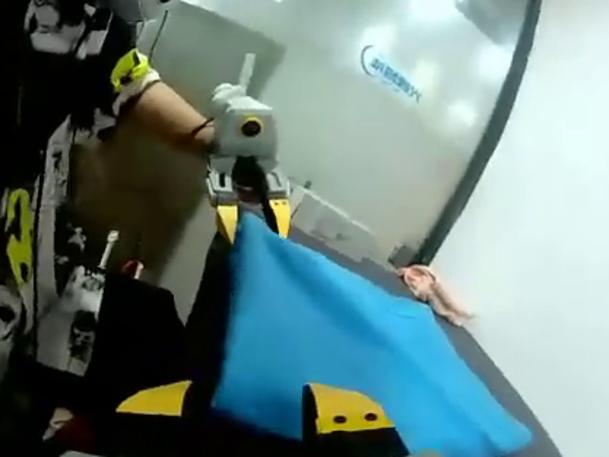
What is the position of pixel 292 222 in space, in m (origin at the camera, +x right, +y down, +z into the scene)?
(-0.021, -0.011, 0.571)

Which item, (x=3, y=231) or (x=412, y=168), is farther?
(x=412, y=168)

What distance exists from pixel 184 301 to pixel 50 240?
2.916 ft

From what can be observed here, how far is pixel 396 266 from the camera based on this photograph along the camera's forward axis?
1093 mm

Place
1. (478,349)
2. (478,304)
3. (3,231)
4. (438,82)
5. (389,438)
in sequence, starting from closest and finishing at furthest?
(389,438), (3,231), (478,349), (478,304), (438,82)

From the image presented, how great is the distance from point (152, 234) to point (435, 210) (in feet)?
3.286

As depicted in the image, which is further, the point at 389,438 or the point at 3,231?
the point at 3,231

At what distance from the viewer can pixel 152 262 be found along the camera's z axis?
0.990m

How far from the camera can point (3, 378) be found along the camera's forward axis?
13.9cm

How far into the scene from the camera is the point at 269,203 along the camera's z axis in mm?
338

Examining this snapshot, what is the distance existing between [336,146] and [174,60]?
578 millimetres

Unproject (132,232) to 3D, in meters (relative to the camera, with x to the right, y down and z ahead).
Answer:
(-0.589, 0.011, 0.945)

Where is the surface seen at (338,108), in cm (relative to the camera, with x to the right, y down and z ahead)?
(11.4, -37.1, 91.1)

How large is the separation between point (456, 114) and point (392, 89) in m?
0.265

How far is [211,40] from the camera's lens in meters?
0.794

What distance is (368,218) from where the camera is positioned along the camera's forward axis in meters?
1.026

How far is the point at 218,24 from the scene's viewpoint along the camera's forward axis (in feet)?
2.558

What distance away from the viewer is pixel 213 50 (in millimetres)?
806

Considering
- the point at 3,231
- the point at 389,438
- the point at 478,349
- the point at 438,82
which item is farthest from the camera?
the point at 438,82

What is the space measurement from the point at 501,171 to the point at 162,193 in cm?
114.7

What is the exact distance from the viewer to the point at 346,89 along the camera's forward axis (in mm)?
896

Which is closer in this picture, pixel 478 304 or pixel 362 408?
pixel 362 408

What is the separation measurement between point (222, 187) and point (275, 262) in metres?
0.137
